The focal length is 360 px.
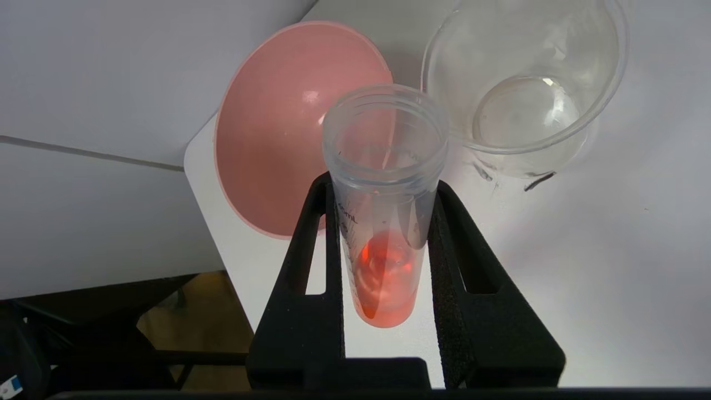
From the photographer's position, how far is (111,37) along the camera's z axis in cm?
26.3

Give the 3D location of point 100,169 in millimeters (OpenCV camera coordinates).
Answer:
(-259, -29, 365)

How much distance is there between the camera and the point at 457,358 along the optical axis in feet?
0.25

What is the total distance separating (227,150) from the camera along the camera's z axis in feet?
0.92

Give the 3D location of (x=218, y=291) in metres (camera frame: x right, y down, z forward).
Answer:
(-0.518, 0.367, 1.388)

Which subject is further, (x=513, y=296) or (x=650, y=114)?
(x=650, y=114)

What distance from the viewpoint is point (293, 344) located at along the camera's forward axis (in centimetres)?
6.9

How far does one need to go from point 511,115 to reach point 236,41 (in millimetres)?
244

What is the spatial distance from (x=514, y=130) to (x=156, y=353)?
923 millimetres

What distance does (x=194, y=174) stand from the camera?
1.298 ft

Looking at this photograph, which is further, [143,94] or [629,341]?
[143,94]

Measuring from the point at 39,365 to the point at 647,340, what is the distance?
0.90 m

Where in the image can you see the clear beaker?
(524, 84)

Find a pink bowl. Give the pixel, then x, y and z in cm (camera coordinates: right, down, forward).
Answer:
(278, 128), at (-6.3, -5.9, 30.4)

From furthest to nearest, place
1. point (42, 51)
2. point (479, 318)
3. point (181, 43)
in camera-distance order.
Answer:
point (181, 43), point (42, 51), point (479, 318)

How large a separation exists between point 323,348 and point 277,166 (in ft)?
0.83

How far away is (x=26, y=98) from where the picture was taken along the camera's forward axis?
26.7 cm

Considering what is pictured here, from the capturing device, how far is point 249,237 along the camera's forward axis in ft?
1.16

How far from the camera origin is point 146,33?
0.28m
